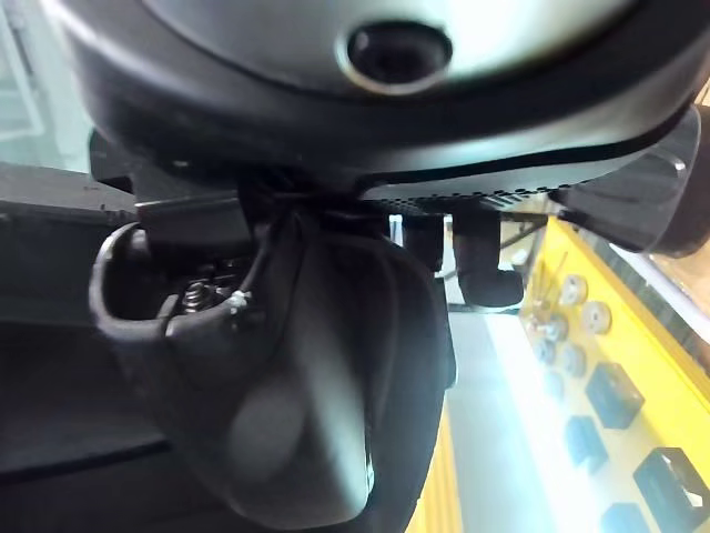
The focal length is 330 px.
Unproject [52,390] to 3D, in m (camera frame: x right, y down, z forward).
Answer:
(-0.131, 0.049, 0.140)

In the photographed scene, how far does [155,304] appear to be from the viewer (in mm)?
65

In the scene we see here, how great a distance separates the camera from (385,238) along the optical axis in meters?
0.10

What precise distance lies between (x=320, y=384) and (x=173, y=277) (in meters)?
0.04

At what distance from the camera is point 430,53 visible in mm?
44

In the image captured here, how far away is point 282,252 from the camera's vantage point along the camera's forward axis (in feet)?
0.22

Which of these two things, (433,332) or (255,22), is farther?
(433,332)

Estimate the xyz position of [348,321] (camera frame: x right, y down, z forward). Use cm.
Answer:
(-0.3, 1.2, 8.3)

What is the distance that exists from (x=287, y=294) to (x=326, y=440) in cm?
3.0

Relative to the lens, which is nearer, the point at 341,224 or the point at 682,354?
the point at 341,224

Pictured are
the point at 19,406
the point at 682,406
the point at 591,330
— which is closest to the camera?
the point at 19,406

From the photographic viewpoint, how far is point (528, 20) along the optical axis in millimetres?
42

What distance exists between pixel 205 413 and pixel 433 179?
0.06 metres

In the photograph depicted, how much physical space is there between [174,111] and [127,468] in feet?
0.49

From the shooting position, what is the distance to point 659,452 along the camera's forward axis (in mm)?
632

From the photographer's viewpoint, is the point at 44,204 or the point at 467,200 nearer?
the point at 467,200

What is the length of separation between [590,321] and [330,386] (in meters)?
1.00

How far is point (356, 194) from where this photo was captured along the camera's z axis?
72mm

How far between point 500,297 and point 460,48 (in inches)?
4.71

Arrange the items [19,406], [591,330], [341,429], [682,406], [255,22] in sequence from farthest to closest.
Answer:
[591,330] > [682,406] > [19,406] > [341,429] > [255,22]

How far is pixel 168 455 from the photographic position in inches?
5.43

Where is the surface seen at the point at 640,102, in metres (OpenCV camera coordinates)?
(0.041, -0.025, 0.048)

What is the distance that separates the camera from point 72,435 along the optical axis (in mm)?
136
